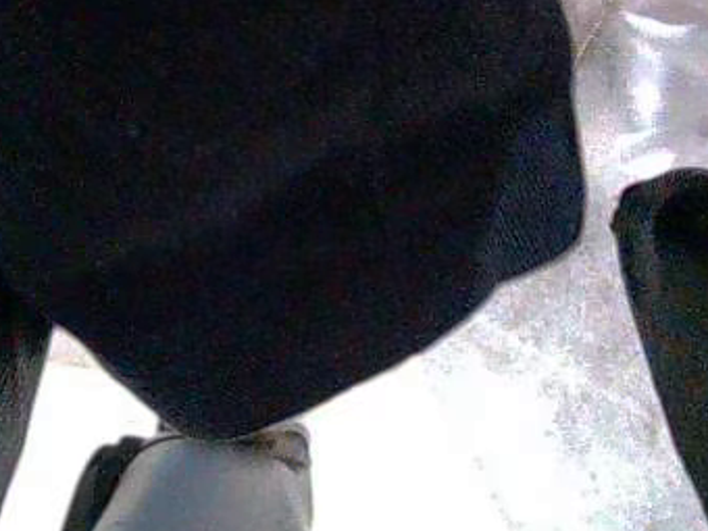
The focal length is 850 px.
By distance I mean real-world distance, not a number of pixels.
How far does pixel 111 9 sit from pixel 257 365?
0.145 feet

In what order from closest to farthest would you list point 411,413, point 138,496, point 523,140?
point 523,140 → point 138,496 → point 411,413

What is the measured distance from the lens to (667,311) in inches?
3.65

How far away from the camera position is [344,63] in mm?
72

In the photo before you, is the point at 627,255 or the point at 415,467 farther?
the point at 415,467

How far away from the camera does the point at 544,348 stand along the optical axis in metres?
0.69

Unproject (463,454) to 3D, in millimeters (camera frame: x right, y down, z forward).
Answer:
(84, 147, 687)

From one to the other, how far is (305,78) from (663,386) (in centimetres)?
5.5

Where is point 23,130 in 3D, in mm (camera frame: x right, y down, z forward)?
(-27, -11, 65)

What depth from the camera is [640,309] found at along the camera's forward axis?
0.10 metres

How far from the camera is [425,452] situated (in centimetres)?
68.5

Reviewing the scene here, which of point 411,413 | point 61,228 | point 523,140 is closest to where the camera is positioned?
point 61,228

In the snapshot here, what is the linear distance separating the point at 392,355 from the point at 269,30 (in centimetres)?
4.7

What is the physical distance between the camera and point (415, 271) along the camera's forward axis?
9.5cm

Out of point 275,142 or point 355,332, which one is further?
point 355,332

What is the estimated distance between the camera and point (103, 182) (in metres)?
0.07

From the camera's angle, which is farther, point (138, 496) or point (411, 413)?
point (411, 413)

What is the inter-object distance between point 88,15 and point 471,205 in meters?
0.05

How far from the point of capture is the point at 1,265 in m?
0.07

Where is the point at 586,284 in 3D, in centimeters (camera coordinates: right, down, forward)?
(18.1, 1.3, 68.3)

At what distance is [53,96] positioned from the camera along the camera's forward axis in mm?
64

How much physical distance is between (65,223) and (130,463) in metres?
0.27
